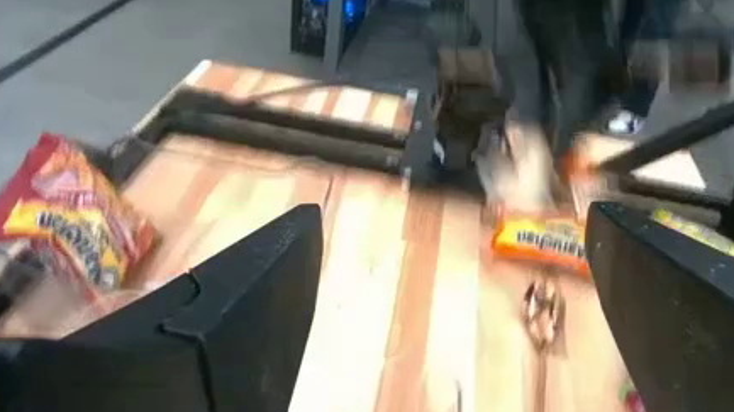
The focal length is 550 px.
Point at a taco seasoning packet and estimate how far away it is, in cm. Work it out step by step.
Position in the image: (61, 211)
Opposite edges: (11, 180), (134, 265)
Apparent size = √((134 − 11)² + (265 − 180)²) = 150 px
Physical size ≈ 12.0 cm
Depth = focal length × physical size / apparent size = 550 × 12.0 / 150 = 44.0 cm
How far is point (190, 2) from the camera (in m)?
3.025
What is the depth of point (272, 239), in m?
0.085
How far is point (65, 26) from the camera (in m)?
2.622
